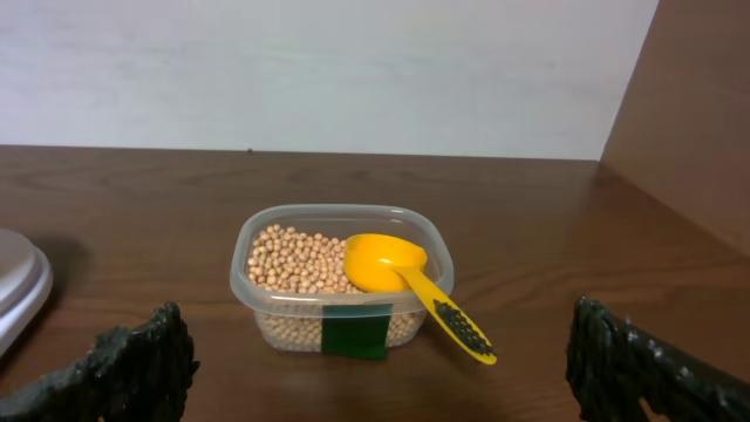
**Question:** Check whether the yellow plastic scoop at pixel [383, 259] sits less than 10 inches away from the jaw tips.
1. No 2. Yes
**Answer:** 2

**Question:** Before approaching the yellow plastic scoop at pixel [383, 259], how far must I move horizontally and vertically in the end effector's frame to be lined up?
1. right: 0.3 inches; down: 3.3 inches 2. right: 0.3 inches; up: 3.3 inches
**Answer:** 1

